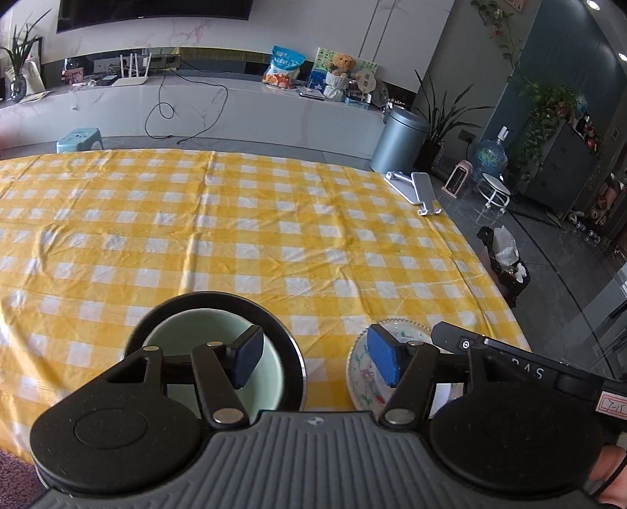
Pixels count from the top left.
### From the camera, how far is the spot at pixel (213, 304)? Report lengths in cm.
20.0 centimeters.

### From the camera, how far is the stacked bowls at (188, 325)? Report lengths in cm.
18.5 centimeters.

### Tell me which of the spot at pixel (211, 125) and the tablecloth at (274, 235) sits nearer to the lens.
The tablecloth at (274, 235).

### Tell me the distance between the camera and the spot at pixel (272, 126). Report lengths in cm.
142.0 centimeters.

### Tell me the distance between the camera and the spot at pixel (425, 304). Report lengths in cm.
38.9 centimeters.

